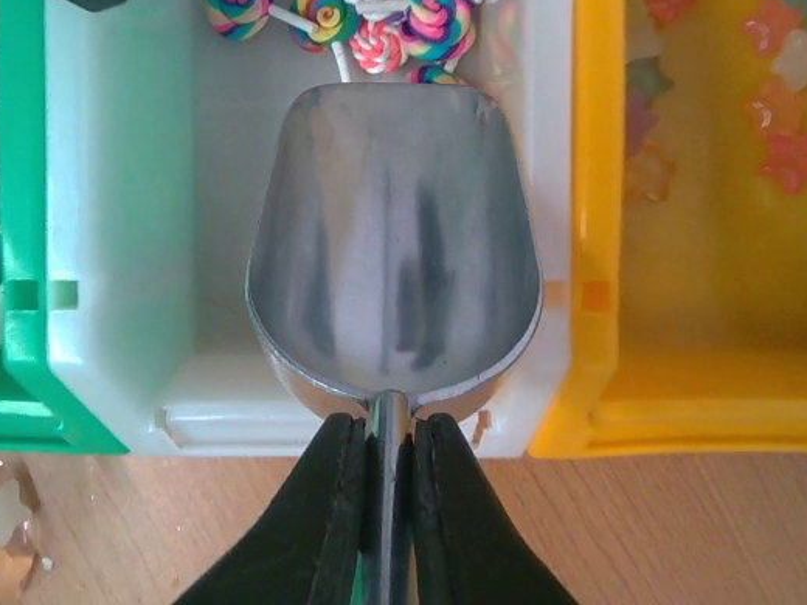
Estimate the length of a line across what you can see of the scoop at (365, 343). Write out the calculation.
Real span ≈ 4.7 cm
Endpoints: (263, 343), (526, 343)
Span in pixels = 526 - 263 = 263 px
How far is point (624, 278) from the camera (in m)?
0.213
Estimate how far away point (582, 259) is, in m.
0.138
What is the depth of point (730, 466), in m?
0.217
